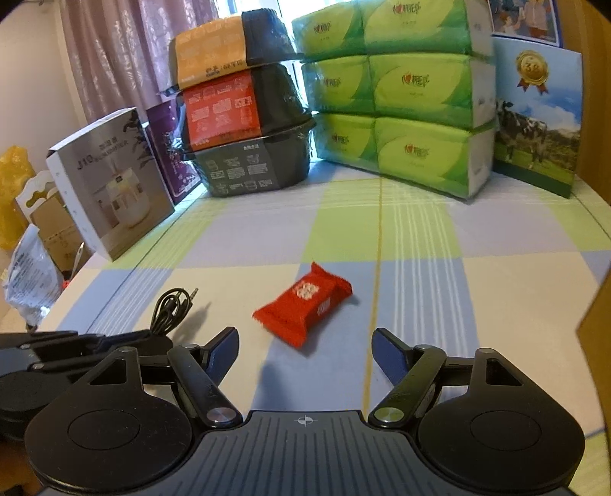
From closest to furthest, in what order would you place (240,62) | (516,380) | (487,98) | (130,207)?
(516,380)
(487,98)
(240,62)
(130,207)

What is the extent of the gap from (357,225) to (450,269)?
0.11 meters

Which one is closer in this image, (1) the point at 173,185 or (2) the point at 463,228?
(2) the point at 463,228

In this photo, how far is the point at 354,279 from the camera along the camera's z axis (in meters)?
0.23

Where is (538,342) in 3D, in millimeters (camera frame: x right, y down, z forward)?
(161, 54, 143)

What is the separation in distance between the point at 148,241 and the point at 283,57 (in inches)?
11.91

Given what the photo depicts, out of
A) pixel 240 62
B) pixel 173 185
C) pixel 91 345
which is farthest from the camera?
pixel 173 185

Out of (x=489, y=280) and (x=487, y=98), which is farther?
(x=487, y=98)

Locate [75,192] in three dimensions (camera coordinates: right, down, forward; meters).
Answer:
(-0.288, -0.090, 0.264)

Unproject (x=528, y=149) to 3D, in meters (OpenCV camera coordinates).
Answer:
(0.291, -0.150, 0.266)

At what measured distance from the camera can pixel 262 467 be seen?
0.137 feet

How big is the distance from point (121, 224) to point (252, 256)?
0.21 m

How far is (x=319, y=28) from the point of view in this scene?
285mm

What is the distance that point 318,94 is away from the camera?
36.6 cm

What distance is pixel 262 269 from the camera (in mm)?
264

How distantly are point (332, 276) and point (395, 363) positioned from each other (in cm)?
11.3

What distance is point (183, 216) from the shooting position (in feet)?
1.29

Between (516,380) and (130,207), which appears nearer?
(516,380)

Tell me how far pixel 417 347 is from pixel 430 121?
0.876 ft

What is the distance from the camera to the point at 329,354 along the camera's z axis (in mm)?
181

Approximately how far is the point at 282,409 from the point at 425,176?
0.29 meters

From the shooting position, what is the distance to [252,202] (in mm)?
375

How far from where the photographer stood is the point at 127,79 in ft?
3.35
